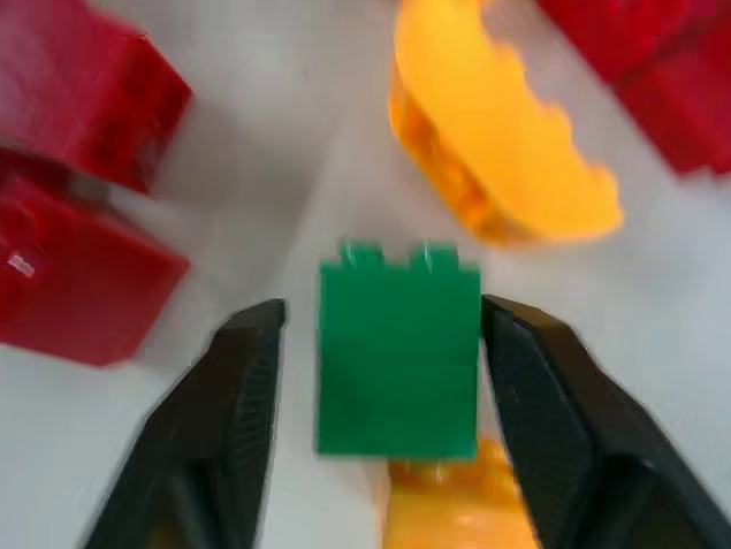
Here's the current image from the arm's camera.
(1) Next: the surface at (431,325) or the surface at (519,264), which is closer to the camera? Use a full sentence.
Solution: In the comparison between the surface at (431,325) and the surface at (519,264), the closer to the camera is the surface at (431,325).
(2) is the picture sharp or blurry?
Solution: fairly blurry and soft
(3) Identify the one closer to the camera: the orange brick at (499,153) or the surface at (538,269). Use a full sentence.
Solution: Checking the orange brick at (499,153) against the surface at (538,269), the one with less depth is the orange brick at (499,153).
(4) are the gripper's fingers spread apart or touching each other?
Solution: they're spread apart, with a gap between them.
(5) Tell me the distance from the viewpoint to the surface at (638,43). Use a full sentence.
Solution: Looking through the camera, the surface at (638,43) is about 104 millimeters away.
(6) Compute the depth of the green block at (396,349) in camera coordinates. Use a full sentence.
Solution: From the viewpoint of this photo, the green block at (396,349) is 92 millimeters away.
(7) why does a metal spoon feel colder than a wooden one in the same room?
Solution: metal conducts heat away from your hand faster than wood does.
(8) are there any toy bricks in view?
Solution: yes, there are several toy bricks on the surface.
